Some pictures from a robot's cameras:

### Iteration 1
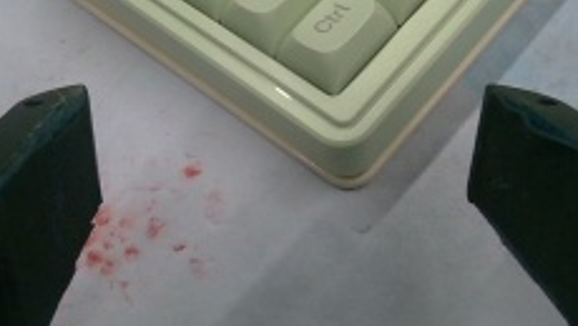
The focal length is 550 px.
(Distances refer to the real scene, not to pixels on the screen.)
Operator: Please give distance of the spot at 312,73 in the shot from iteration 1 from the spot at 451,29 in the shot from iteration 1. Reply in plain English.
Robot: The spot at 312,73 in the shot from iteration 1 and the spot at 451,29 in the shot from iteration 1 are 1.3 inches apart.

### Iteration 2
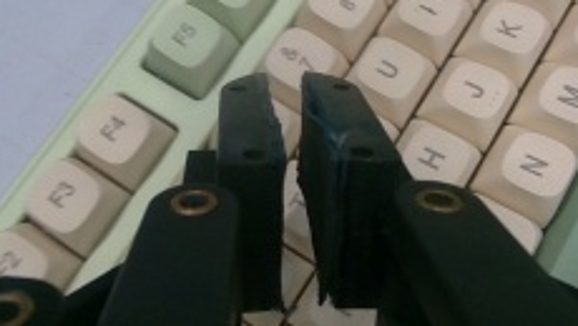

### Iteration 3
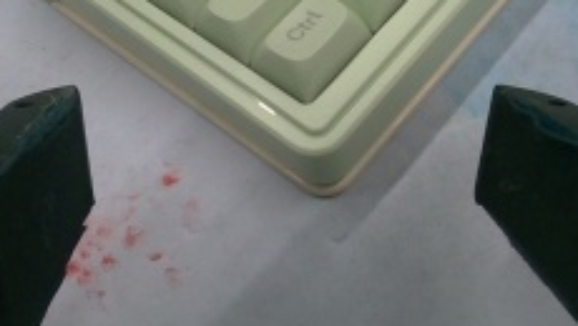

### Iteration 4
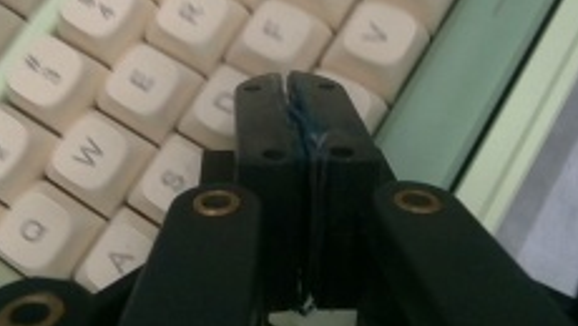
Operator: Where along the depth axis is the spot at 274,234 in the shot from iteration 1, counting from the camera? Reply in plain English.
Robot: The camera depth at the spot at 274,234 in the shot from iteration 1 is 5.2 inches.
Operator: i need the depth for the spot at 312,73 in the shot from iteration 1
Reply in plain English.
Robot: The distance between the lens and the spot at 312,73 in the shot from iteration 1 is 4.8 inches.
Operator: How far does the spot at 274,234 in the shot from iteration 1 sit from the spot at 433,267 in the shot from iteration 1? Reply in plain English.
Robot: distance from the spot at 433,267 in the shot from iteration 1 to the spot at 274,234 in the shot from iteration 1 is roughly 1.5 inches
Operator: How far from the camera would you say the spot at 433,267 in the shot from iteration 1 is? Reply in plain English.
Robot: The z-distance from the camera to the spot at 433,267 in the shot from iteration 1 is 4.8 inches.
